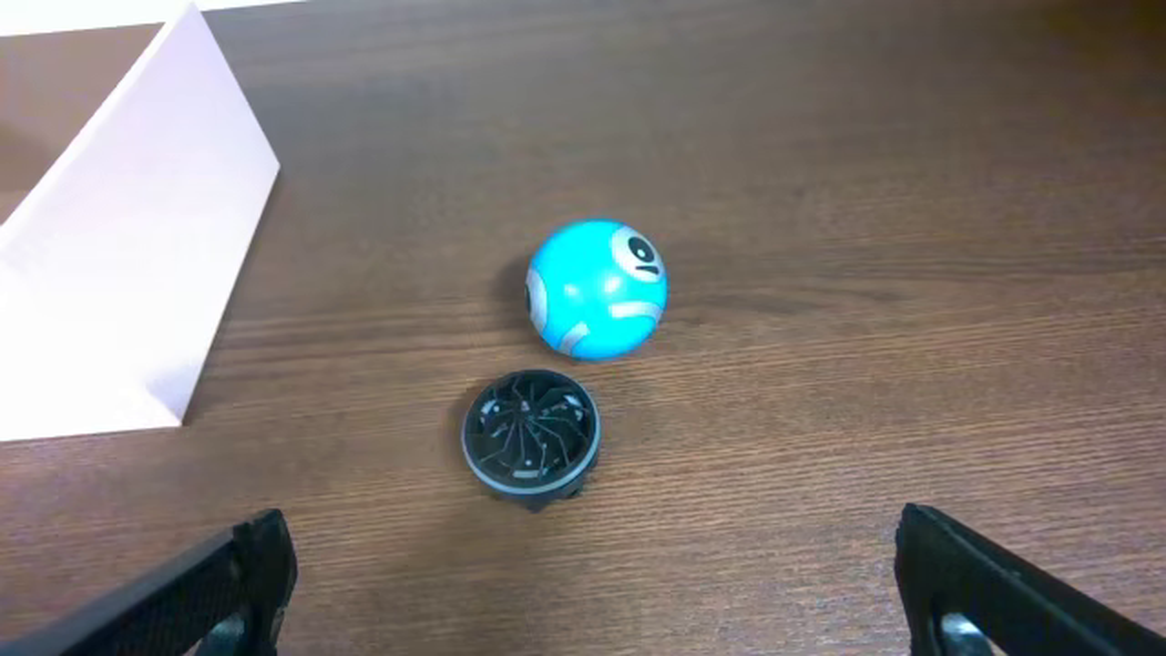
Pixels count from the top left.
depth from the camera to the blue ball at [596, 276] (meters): 0.231
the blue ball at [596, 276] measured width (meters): 0.057
